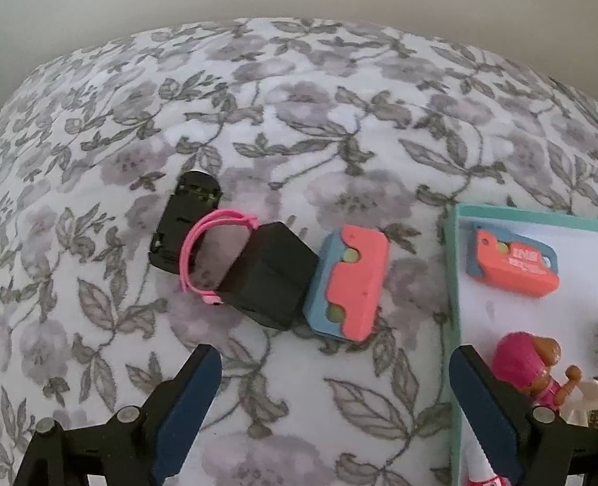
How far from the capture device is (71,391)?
0.185 metres

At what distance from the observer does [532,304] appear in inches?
7.21

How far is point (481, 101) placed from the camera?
0.277 metres

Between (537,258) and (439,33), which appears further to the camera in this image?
(439,33)

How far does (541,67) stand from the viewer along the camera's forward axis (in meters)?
0.333

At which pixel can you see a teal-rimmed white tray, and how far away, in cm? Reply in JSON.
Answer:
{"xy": [455, 301], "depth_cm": 17.2}

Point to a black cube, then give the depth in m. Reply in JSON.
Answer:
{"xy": [272, 275], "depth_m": 0.176}

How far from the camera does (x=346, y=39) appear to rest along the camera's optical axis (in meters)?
0.338

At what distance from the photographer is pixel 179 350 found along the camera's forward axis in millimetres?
197

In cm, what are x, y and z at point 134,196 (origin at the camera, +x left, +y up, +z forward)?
(14.6, 4.2, 25.6)

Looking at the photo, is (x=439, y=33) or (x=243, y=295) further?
(x=439, y=33)

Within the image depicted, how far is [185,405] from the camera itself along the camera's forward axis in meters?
0.076

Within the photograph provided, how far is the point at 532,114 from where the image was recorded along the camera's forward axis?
0.881 ft

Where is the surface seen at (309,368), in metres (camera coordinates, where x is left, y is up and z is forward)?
(-0.006, -0.077, 0.186)

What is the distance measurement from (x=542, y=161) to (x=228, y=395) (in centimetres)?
33.2

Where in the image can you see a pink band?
[202, 251]

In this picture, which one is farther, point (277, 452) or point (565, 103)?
point (565, 103)

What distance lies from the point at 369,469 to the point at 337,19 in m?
0.495

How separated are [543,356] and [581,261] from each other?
4.92 inches

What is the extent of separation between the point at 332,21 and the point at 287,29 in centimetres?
6.4

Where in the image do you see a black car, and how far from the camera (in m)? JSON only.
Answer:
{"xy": [186, 228], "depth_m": 0.208}
